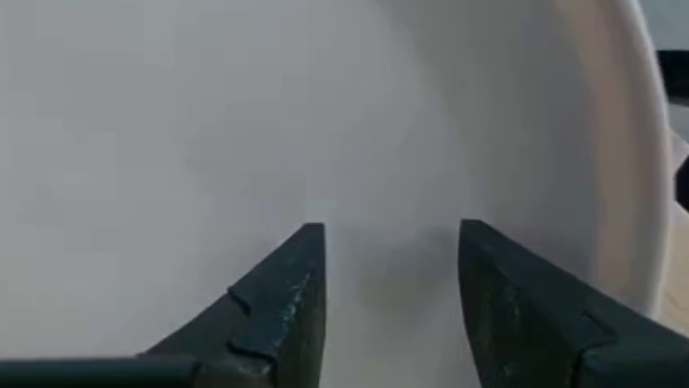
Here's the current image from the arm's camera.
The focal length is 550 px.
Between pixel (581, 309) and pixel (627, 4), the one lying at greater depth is pixel (627, 4).
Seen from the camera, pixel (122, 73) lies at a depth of 0.135 meters.
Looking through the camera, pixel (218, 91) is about 0.136 meters away.
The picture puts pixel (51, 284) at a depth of 0.143 meters.
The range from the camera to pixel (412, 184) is 0.136 meters.
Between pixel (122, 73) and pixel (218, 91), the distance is 0.024 meters.
